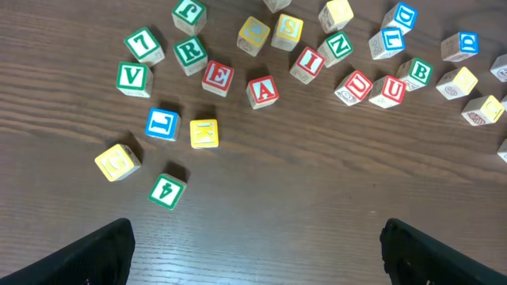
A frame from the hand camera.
### Edge to edge, how wide is the yellow cube near column 203, row 127, in inches? Tell me briefly.
About 1.2 inches, judging by the image.

### Looking at the yellow-topped cube near column 287, row 32, how wide is it, in inches? Tell me briefly.
1.3 inches wide.

### What depth does the camera see the red-lettered wooden cube near column 354, row 87 at, in inches? Tell me briefly.
Around 12.7 inches.

